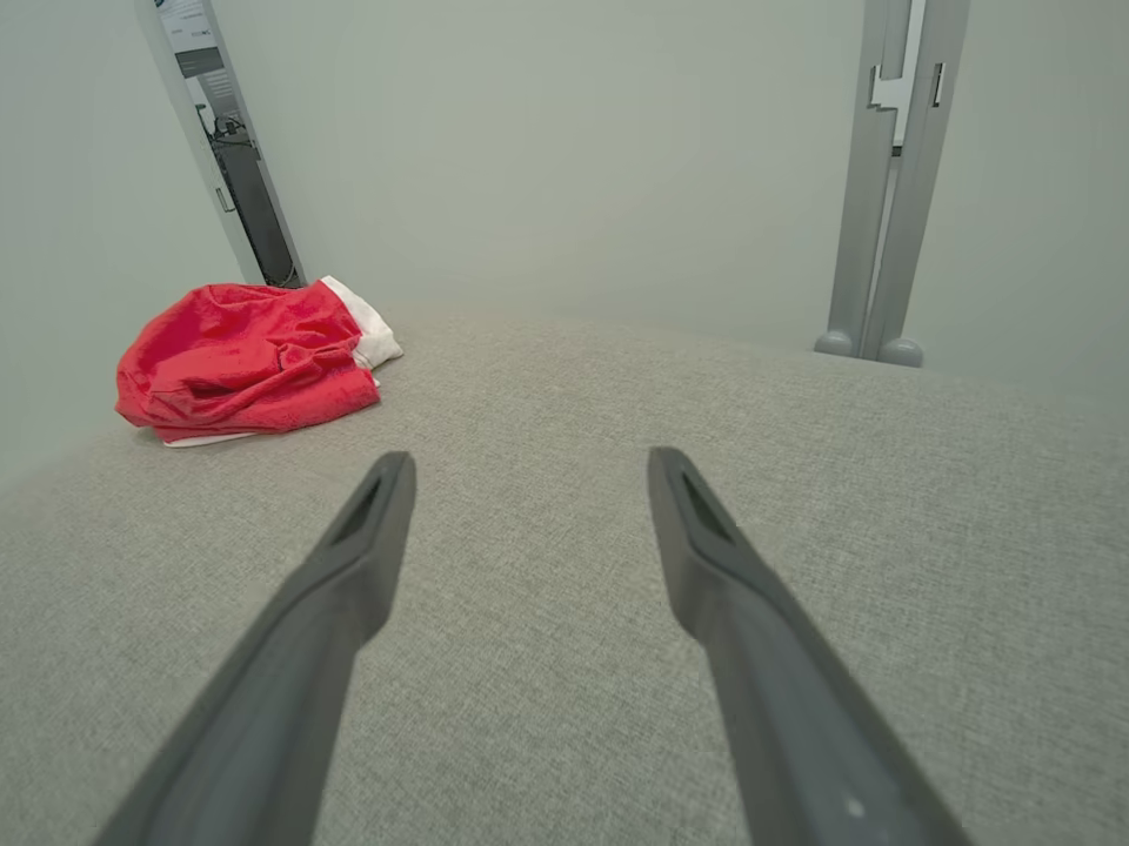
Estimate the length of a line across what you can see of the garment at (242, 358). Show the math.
Real size ≈ 16.3 cm
Edges: (118, 377), (358, 342)
Size in pixels = sqrt((358 - 118)^2 + (377 - 342)^2) = 243 px
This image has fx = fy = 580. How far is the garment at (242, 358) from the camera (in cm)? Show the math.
Distance from the camera = focal length * real size / size in pixels = 580 * 16.3 / 243 = 38.9 cm
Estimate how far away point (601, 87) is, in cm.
66.0
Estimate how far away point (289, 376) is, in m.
0.375
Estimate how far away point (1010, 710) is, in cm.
16.3
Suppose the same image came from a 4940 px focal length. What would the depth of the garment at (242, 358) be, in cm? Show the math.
Distance from the camera = focal length * real size / size in pixels = 4940 * 16.3 / 243 = 331.4 cm
